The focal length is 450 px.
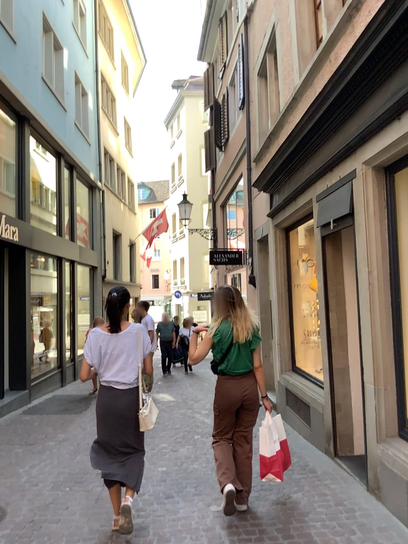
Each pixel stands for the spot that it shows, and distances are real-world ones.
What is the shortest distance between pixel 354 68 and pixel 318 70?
0.87 meters

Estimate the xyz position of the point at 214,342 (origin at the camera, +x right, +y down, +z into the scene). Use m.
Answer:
(0.07, 0.52, 3.29)

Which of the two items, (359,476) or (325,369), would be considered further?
(325,369)

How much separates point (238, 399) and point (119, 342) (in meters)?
0.97

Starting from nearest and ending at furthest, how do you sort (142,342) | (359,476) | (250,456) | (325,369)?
1. (142,342)
2. (250,456)
3. (359,476)
4. (325,369)

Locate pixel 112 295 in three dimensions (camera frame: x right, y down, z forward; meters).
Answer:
(-0.62, 0.17, 3.03)

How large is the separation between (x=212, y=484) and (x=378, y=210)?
260 cm

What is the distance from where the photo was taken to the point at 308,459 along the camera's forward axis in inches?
173

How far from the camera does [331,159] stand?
3.88 m

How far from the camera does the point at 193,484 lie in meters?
3.82

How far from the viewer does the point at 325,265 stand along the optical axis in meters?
4.53

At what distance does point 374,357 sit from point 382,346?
0.37 feet

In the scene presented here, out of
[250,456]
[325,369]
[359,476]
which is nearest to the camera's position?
[250,456]

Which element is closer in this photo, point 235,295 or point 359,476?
point 235,295

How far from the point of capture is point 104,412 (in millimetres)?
3094

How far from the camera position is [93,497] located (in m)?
3.63

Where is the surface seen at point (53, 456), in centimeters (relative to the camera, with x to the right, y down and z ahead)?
(-157, 193, 468)

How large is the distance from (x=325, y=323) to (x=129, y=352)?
2197mm

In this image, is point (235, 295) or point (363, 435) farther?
point (363, 435)

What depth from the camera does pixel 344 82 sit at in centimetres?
338

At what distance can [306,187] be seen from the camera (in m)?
4.85

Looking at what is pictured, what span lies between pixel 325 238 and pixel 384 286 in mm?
1248

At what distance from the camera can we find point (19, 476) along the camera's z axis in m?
4.20
